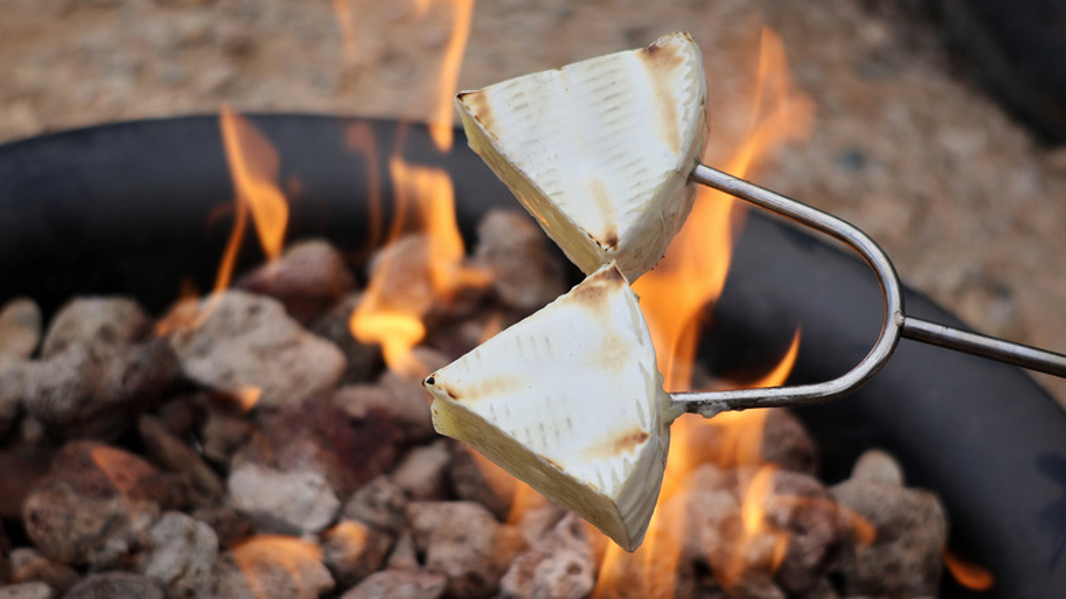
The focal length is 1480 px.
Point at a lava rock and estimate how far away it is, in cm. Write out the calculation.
Location: (256, 350)
Endpoints: (175, 328), (342, 374)
Span in the image = sqrt((342 - 175)**2 + (374 - 328)**2) = 173 px
Physical span ~ 5.1 cm
Depth = focal length * physical span / span in the image = 1480 * 5.1 / 173 = 43.6 cm
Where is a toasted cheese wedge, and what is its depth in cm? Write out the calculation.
Location: (569, 405)
Endpoints: (511, 328), (651, 517)
Span in the image = sqrt((651 - 511)**2 + (517 - 328)**2) = 235 px
Physical span ~ 5.1 cm
Depth = focal length * physical span / span in the image = 1480 * 5.1 / 235 = 32.1 cm
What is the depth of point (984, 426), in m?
0.39
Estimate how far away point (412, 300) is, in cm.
46.1
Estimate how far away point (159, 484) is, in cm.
40.2
